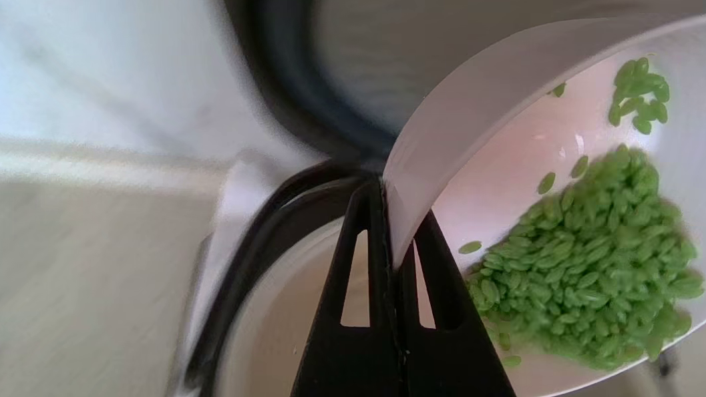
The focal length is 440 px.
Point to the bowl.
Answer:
(499,96)

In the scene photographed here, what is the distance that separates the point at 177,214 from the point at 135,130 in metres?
0.098

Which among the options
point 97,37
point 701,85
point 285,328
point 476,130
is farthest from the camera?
point 97,37

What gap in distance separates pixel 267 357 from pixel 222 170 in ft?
0.876

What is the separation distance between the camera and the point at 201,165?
0.439 m

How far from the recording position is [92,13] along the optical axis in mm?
315

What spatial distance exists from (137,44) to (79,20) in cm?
4.1

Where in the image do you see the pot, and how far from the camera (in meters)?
(272, 343), 0.225 meters

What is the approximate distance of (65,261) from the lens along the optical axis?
0.404 metres

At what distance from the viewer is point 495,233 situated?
0.563 ft

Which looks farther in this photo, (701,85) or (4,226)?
(4,226)

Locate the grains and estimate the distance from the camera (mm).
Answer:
(586, 277), 157 mm

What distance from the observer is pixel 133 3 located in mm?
309

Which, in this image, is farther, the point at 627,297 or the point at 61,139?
the point at 61,139

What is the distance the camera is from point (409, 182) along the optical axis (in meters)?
0.110

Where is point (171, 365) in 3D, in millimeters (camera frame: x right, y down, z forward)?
(-158, 146, 367)

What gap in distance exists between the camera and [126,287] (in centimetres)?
40.1

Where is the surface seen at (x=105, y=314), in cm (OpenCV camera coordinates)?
(-22.5, 10.6, 38.2)

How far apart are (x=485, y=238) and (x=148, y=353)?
32.7 centimetres

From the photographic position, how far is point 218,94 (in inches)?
14.60
